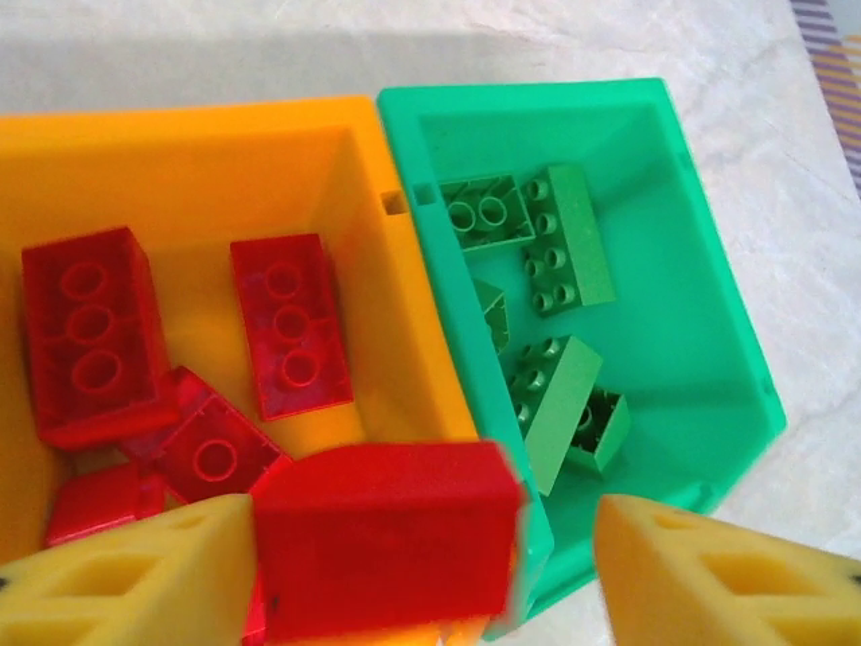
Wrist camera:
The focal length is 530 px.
Horizontally in the camera view, the space between the red lego at pixel (283,275) and the green brick at pixel (606,423) lies on which side of the green brick at pixel (606,423), right or left?

Left

Seen from in front of a backlit sign showing this photo, does the red lego at pixel (283,275) appear to the left or right of the green brick at pixel (606,423)?

Left

If the hand sits mid-frame, which side of it, right or left, has more room to spare because of the green lego at pixel (567,268)?

Left

